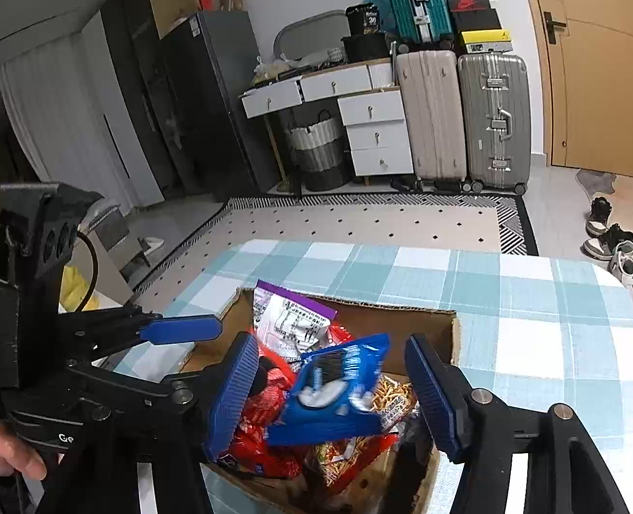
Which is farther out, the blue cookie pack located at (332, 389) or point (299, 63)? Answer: point (299, 63)
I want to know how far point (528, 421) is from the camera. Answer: 59 millimeters
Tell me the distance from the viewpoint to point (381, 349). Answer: 192 millimeters
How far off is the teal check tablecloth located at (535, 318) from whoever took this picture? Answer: 285 millimeters
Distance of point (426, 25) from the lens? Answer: 1158 millimeters
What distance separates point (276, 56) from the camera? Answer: 1944 millimeters
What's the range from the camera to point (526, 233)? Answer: 1210 millimeters
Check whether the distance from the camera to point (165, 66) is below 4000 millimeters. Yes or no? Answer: yes
